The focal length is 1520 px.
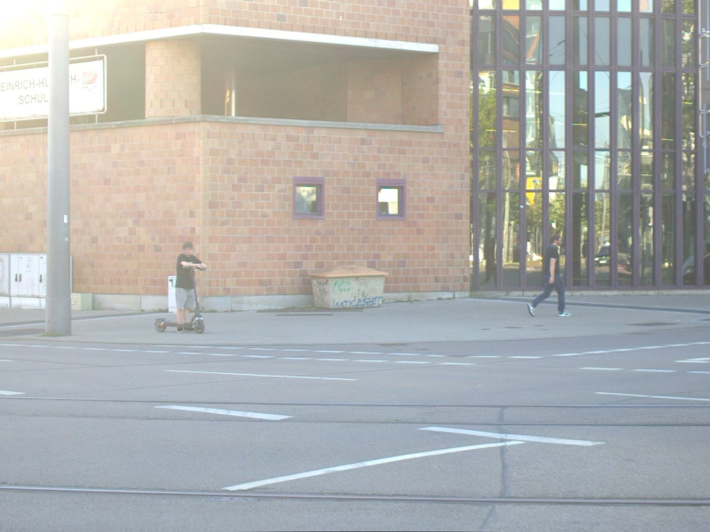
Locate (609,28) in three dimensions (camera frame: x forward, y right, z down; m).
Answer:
(39.89, 6.69, -6.20)

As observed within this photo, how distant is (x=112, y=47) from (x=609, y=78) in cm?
1287

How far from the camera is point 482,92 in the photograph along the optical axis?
39008 millimetres

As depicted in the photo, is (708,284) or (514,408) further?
(708,284)

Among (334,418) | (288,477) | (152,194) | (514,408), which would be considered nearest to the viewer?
(288,477)

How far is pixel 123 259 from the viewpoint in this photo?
37.0 meters

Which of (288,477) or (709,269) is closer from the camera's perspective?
(288,477)

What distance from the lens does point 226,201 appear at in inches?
1381

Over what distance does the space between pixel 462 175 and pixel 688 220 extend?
645 cm

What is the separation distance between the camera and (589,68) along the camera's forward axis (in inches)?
1568

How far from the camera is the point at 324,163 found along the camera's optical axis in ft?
120

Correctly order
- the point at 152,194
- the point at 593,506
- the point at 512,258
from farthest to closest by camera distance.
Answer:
the point at 512,258 → the point at 152,194 → the point at 593,506

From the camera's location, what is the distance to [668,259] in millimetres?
40272

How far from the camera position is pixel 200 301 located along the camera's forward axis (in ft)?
94.4

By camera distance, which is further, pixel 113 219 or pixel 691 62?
pixel 691 62

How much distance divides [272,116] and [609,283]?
1096cm

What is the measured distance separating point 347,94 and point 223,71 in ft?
14.8

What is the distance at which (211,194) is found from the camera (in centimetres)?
3502

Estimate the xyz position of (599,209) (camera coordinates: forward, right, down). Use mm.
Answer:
(39897, 6416, -1472)

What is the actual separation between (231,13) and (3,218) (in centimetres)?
925

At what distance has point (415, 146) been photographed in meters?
37.9

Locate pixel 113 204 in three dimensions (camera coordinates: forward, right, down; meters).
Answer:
(37.20, -5.90, -1.50)

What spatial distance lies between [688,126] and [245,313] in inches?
545
